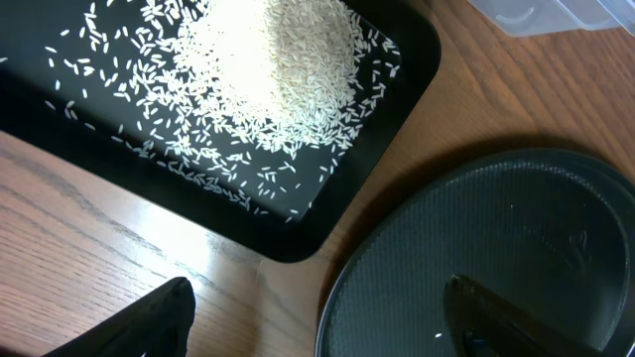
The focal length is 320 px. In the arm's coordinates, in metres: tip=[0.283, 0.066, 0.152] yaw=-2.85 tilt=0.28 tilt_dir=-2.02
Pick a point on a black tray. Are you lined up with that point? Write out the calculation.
Black tray: pixel (34, 21)
Going straight down, the gripper lands at: (279, 171)
Gap right in the image ≈ -0.148 m
Gap up in the image ≈ 0.101 m
Image right, in the arm's axes = (cos(yaw), sin(yaw)) = (cos(-2.85), sin(-2.85)) = (-0.958, -0.287)
Image up, in the arm's axes = (-sin(yaw), cos(yaw)) = (0.287, -0.958)
Move = gap right × image right + gap up × image up = -0.148 × (-0.958, -0.287) + 0.101 × (0.287, -0.958) = (0.171, -0.054) m
Target = tip + move = (0.283, 0.066) + (0.171, -0.054) = (0.454, 0.012) m
Length of the move = √(0.171² + (-0.054)²) = 0.179 m
Lined up (within 0.02 m)? 0.179 ≥ 0.02, so no
